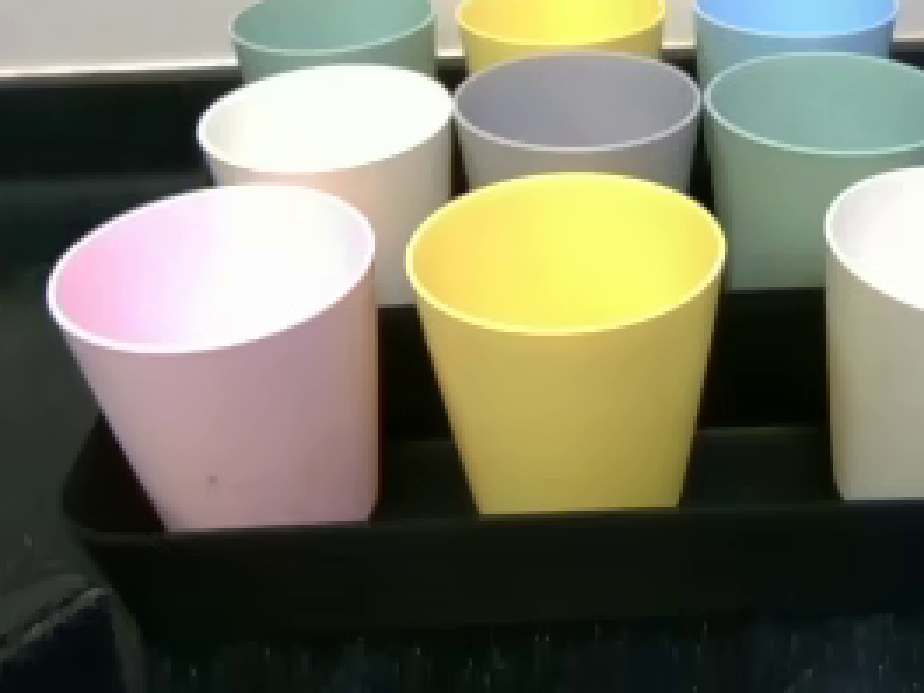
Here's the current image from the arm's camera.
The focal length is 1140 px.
Question: Does hugging the right side of the frame give more or less clearance from the pink cup than hugging the left side? Answer in JSON.
Answer: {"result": "more"}

Question: Suppose the black tray at <624, 558> gets nudged to the left in the picture; would it end up more centred? Answer in JSON.
Answer: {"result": "yes"}

